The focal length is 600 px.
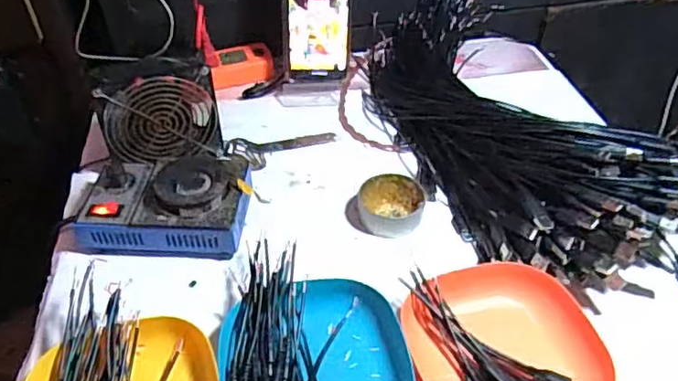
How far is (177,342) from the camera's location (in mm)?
471

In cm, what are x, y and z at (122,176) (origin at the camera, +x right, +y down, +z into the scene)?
(-20.9, -1.3, 56.7)

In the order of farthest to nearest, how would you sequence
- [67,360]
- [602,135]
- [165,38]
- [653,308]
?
[165,38]
[602,135]
[653,308]
[67,360]

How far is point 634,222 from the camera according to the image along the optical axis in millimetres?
497

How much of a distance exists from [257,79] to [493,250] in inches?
14.94

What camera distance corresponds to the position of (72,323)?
1.511ft

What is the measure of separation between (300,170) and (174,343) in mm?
240

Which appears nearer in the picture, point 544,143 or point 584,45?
point 544,143

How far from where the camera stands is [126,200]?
21.90 inches

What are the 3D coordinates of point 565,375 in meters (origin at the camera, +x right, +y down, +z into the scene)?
(0.166, 0.136, 0.453)

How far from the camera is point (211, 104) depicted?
0.62 metres

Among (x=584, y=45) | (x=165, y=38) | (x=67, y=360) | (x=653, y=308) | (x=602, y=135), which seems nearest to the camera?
(x=67, y=360)

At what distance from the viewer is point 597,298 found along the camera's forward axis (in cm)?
52.2

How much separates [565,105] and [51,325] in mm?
598

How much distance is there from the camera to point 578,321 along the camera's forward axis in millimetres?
459

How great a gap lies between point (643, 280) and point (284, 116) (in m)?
0.42

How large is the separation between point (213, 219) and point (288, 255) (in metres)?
0.08

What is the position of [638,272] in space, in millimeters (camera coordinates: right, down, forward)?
(258, 71, 532)

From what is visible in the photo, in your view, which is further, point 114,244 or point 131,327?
point 114,244

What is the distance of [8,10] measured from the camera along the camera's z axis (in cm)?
70.4

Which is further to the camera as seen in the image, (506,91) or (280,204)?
(506,91)

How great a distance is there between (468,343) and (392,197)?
0.565 ft

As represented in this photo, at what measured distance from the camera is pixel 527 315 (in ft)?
1.55
